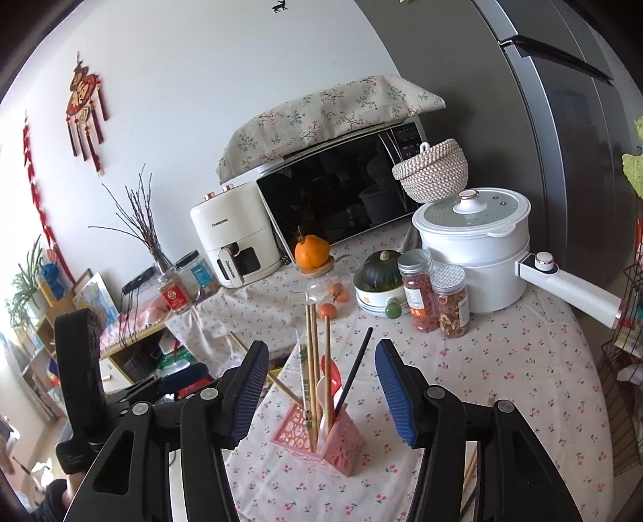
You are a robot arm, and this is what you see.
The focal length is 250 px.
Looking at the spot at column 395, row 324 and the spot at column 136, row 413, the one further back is the spot at column 395, row 324.
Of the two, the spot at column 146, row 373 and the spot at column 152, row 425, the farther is the spot at column 146, row 373.
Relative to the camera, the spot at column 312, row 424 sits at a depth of 10.9 inches.
